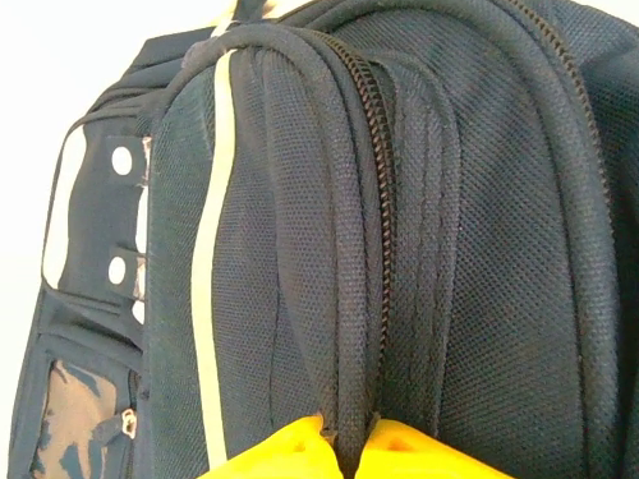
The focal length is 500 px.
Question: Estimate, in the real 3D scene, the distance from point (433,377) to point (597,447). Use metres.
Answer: About 0.028m apart.

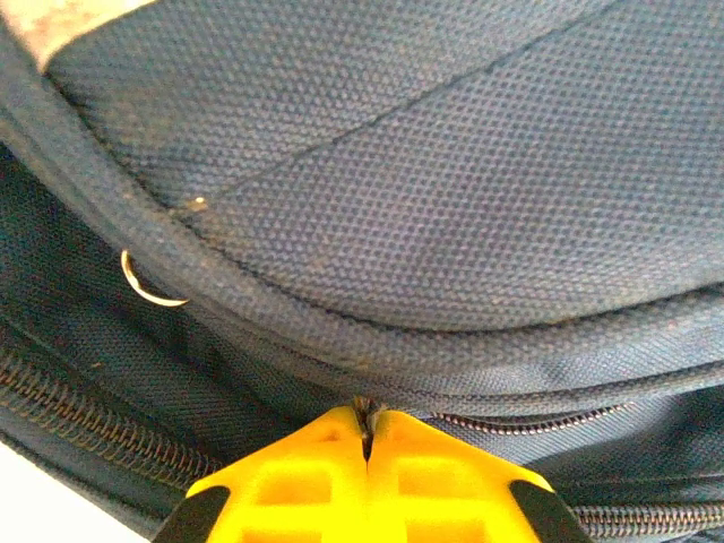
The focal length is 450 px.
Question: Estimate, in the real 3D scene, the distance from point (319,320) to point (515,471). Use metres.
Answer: About 0.039m apart.

